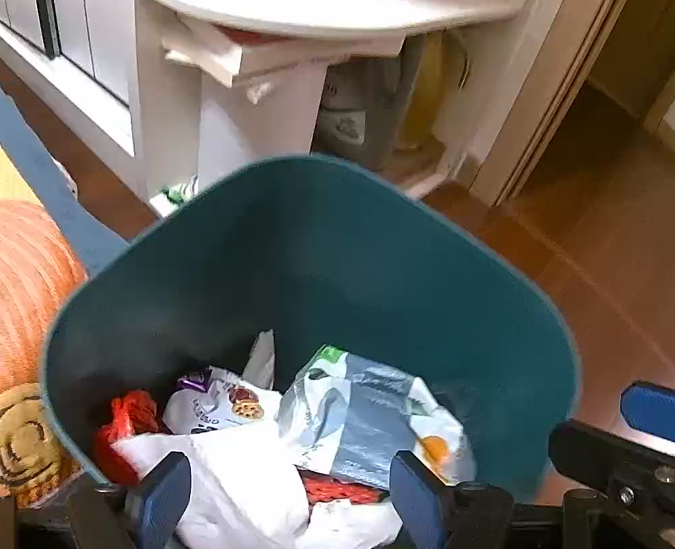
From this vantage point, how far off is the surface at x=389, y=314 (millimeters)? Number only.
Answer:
354
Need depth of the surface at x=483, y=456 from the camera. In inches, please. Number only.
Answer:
11.1
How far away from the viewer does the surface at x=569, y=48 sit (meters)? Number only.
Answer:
0.724
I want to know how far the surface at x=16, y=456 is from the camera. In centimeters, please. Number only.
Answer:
24.2
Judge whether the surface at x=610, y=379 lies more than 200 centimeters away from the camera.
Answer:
no
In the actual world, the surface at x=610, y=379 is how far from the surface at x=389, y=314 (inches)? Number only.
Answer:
26.6
